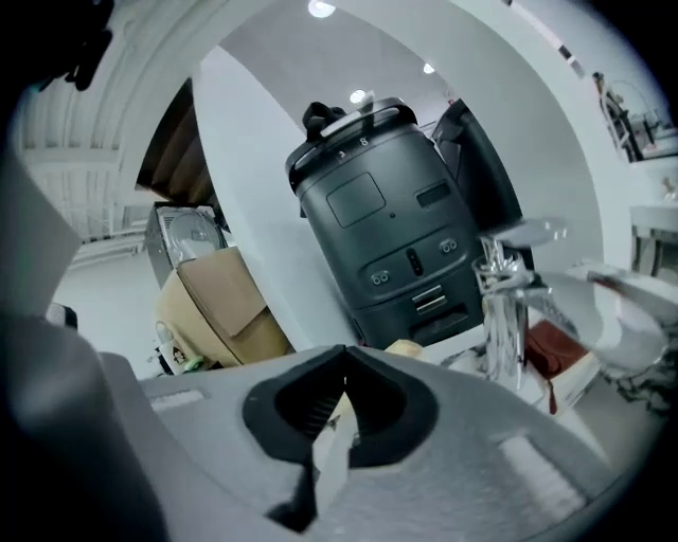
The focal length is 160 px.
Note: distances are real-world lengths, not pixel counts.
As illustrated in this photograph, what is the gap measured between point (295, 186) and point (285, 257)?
0.28 m

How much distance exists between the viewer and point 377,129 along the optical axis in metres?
0.42

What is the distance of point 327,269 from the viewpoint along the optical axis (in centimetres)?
93.6

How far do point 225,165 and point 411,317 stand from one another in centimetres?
88.2

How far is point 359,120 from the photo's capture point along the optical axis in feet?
1.21

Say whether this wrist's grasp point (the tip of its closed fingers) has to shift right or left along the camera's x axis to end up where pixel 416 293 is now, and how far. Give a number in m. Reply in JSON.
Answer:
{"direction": "right", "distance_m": 0.244}

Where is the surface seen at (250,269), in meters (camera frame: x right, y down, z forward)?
(-0.330, 0.005, 0.529)

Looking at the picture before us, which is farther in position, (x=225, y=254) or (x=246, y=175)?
(x=246, y=175)

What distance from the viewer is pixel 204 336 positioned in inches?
15.61

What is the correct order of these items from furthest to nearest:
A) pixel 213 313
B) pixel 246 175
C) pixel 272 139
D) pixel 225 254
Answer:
1. pixel 272 139
2. pixel 246 175
3. pixel 225 254
4. pixel 213 313

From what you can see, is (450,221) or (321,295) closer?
(450,221)

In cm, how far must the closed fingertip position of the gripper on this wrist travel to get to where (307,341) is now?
49.2

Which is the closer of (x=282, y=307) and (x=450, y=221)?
(x=450, y=221)

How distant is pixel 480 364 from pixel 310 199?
599 millimetres

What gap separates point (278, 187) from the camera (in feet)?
2.56

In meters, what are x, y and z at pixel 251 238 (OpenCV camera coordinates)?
(-0.309, -0.100, 0.497)

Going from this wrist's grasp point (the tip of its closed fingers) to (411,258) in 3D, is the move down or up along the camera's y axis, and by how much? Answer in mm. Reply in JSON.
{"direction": "up", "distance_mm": 82}

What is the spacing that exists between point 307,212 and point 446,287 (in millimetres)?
549

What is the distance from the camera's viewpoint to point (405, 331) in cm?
52.3

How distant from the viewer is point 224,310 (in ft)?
1.32

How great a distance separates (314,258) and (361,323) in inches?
16.49

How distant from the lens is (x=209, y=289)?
387mm

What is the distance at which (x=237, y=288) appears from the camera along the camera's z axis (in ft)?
1.56

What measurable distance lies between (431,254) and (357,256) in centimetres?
23.3

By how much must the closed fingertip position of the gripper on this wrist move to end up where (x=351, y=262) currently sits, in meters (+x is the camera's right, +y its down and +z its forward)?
(0.035, -0.074, 0.424)

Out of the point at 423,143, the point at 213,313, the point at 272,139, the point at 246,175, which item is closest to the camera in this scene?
the point at 213,313

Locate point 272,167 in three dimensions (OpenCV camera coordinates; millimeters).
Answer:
(-414, -594, 815)
